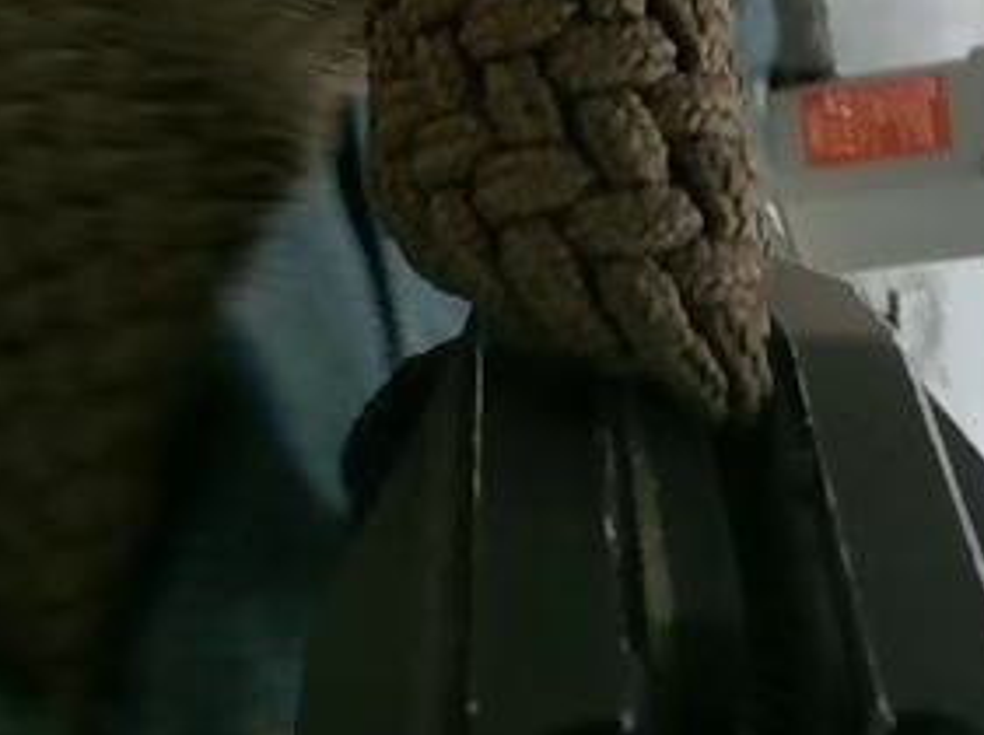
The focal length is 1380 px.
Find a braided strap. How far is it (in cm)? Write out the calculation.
Position in the image: (562, 124)
Edges: (370, 37), (734, 24)
Apparent size = sqrt((734 - 370)**2 + (37 - 24)**2) = 364 px
Actual size ~ 2.0 cm
Depth = focal length * actual size / apparent size = 1380 * 2.0 / 364 = 7.6 cm
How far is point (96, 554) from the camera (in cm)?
8.7
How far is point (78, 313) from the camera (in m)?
0.090
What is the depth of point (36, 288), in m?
0.091
